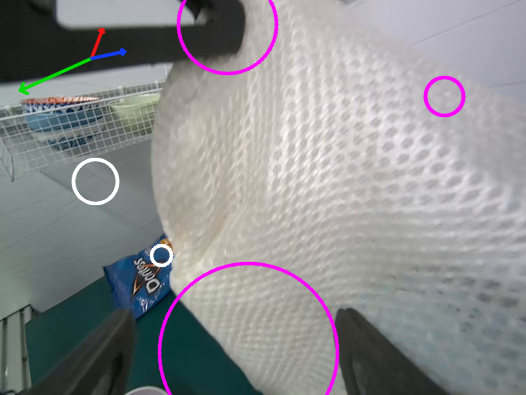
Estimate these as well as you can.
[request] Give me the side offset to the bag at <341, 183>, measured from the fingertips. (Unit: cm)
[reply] Right 4.2 cm
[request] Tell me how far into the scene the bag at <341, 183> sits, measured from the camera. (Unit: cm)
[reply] 9.2 cm
